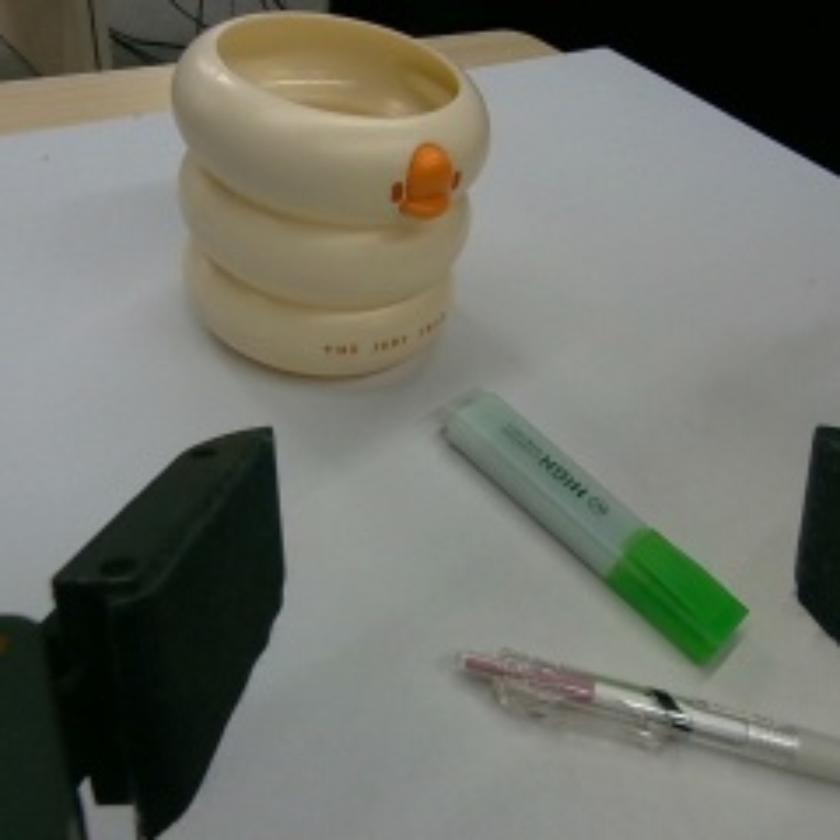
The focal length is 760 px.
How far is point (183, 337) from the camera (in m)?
0.284
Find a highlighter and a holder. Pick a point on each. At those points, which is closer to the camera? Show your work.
Highlighter: at (593, 519), depth ≈ 24.7 cm
Holder: at (330, 194), depth ≈ 22.2 cm
Compare the depths: 22.2 < 24.7
Closer to the camera: holder
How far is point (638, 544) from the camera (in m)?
0.242
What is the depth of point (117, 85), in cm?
44.7
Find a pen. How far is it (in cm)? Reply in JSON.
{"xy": [712, 722], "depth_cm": 21.2}
